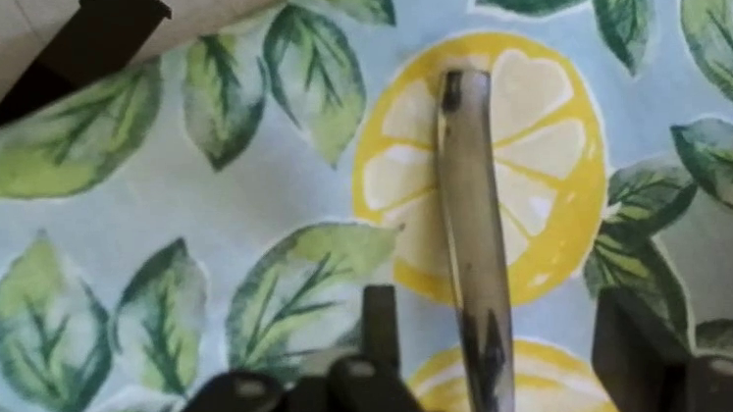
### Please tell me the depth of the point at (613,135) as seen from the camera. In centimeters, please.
21.0 cm

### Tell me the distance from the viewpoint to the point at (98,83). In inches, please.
7.2 in

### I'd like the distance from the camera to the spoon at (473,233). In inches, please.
7.5 in

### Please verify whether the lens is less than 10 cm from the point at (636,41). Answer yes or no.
No

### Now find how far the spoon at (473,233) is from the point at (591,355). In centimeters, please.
5.3 cm

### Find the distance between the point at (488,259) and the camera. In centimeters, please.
18.8 cm

